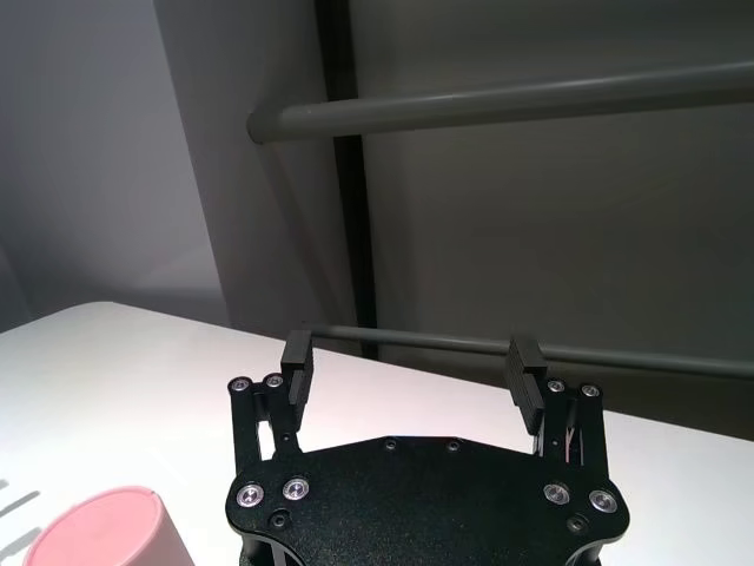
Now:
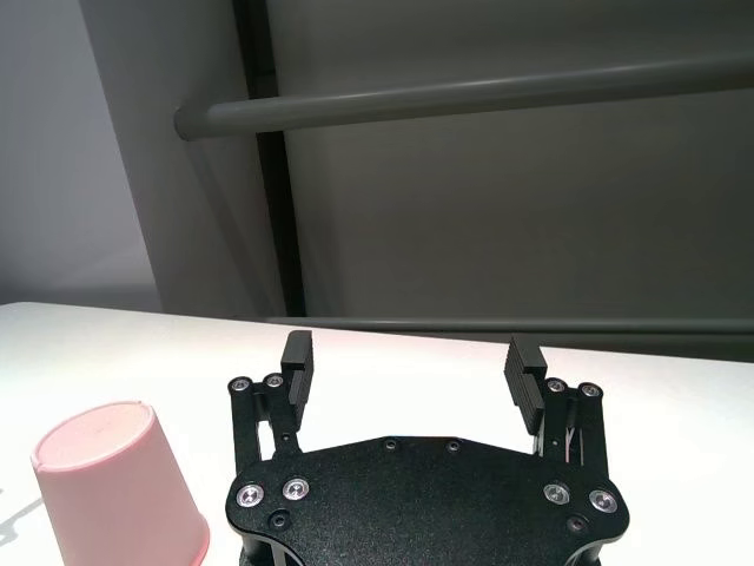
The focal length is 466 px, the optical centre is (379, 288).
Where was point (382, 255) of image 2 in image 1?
[456, 266]
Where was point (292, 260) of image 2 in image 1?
[363, 264]
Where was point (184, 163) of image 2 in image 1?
[256, 168]
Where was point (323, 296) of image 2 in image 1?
[392, 304]
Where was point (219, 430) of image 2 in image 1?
hidden
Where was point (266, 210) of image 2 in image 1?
[339, 213]
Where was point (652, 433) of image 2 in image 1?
out of view
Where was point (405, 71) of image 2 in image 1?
[493, 69]
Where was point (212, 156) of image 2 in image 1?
[285, 159]
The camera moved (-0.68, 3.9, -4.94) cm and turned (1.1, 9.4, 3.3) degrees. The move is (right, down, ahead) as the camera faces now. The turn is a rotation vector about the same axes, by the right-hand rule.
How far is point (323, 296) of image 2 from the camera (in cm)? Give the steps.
Same point in image 1: (392, 304)
Lens distortion: small
With the camera's turn undone = (392, 304) rotated by (-1.1, -9.4, -3.3) degrees = (316, 315)
Shift in y = 315 − 296 = 19 px
Pixels from centre = 315 − 288 = 27 px
Depth = (focal length × move down − pixels from centre × move ahead) ÷ shift = (466 × 3.9 − 27 × (-4.94)) ÷ 19 = (1817.4 − (-133.38)) ÷ 19 = 1950.78 ÷ 19 = 102.7 cm
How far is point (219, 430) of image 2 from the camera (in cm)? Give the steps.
Same point in image 1: hidden, so can't triangulate
Depth by eye ≈ 34.0 cm
